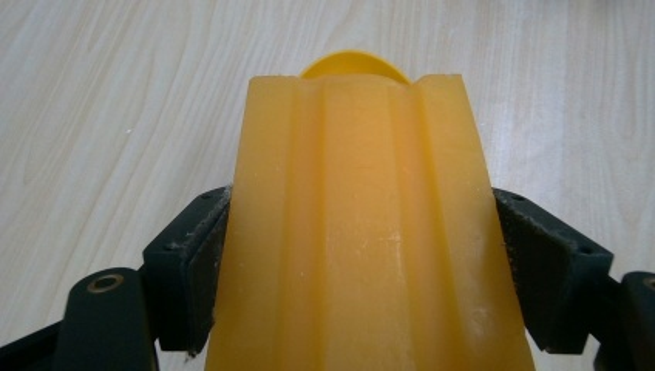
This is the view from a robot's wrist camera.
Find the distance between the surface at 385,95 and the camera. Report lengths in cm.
About 9.4 centimetres.
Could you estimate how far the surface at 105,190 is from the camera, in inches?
The camera is 8.1 inches from the surface at 105,190.
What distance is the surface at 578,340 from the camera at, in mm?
Somewhere near 69 millimetres.
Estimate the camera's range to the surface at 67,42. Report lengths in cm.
The depth is 23.9 centimetres.
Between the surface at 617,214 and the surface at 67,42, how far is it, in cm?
Just about 37.0 centimetres.
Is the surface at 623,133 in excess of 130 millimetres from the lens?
yes
